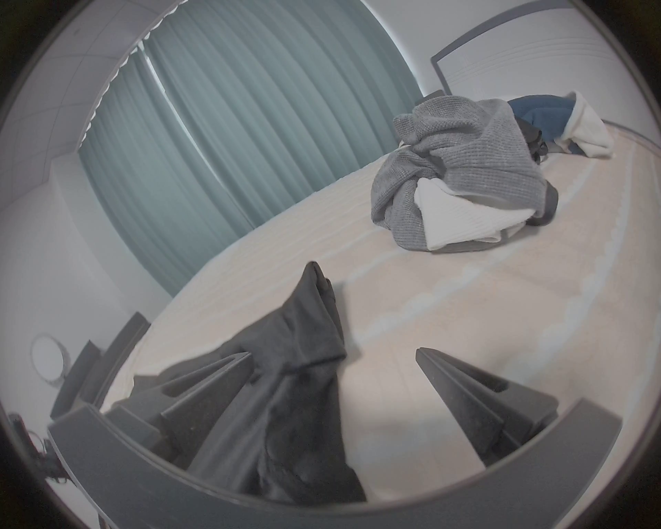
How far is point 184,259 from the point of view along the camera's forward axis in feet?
5.177

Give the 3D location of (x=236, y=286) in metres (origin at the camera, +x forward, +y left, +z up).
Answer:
(0.371, 0.210, -0.049)

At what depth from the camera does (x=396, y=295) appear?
14.2 centimetres

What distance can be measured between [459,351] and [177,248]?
2.194m

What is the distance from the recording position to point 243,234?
1.458 metres

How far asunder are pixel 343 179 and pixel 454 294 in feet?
2.886

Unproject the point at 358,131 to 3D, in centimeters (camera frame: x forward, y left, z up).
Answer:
(108.5, -20.8, 95.2)

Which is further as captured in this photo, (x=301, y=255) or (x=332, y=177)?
(x=332, y=177)

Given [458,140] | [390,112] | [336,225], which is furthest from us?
[390,112]

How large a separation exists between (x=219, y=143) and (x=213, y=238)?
0.835m

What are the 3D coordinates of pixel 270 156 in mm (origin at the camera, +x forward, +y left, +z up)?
(1152, 440, 792)

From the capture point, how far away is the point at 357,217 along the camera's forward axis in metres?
0.329

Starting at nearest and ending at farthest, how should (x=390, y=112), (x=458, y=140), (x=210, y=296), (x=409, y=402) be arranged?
1. (x=409, y=402)
2. (x=458, y=140)
3. (x=210, y=296)
4. (x=390, y=112)

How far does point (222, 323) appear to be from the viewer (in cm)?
26.1

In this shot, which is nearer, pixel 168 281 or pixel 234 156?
pixel 234 156

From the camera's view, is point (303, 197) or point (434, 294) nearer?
point (434, 294)

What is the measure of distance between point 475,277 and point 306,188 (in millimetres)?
1348

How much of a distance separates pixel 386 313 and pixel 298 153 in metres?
1.349

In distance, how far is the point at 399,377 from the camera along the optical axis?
0.092 meters

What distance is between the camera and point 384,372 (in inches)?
3.88

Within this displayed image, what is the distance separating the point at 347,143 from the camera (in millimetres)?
1129

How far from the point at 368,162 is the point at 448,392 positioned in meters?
1.426

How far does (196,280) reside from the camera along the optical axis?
835 millimetres
